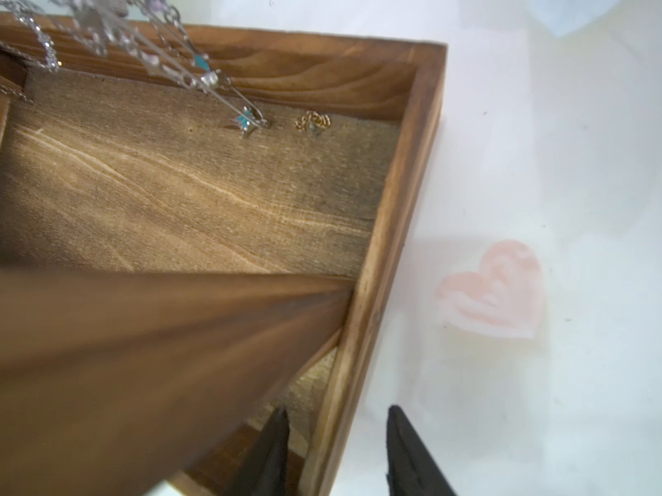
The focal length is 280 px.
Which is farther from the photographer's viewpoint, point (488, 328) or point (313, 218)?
point (313, 218)

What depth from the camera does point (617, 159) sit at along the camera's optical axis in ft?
0.308

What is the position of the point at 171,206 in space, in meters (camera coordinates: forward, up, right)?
(0.156, 0.021, -0.088)

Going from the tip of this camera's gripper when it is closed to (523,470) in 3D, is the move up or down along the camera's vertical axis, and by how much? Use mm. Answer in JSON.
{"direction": "down", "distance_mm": 20}

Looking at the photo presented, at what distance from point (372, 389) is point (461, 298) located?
0.050m

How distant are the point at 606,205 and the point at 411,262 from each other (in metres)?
0.067

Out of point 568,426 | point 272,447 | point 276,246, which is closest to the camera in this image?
point 272,447

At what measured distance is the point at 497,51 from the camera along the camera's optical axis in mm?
109

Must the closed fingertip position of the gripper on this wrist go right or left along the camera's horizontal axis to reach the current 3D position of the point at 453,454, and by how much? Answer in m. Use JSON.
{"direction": "right", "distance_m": 0.045}

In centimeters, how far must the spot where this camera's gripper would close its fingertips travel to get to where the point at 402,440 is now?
2.7

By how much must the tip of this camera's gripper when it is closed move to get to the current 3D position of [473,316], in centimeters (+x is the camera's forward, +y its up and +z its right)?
(1.1, 3.0, 5.2)

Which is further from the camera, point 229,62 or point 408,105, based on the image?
point 229,62

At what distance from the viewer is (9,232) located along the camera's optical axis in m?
0.206

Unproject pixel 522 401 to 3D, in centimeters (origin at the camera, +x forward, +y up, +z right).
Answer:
(9.7, -5.2, 6.9)

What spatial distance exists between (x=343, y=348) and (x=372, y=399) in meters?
0.044

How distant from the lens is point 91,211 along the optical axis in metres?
0.178

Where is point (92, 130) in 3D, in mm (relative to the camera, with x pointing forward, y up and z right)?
(182, 69, -150)

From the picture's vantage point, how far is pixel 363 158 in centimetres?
12.3

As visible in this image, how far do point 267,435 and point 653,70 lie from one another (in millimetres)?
163

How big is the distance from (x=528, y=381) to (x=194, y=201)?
0.552 ft

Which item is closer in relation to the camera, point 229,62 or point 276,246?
point 229,62

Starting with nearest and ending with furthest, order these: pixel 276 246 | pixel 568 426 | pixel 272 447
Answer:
pixel 272 447
pixel 568 426
pixel 276 246

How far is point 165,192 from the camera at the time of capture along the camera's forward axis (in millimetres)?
158

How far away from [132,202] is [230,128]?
7.5cm

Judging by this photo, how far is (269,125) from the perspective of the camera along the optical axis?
13.9 cm

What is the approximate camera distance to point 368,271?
85mm

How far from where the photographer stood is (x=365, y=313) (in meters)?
0.084
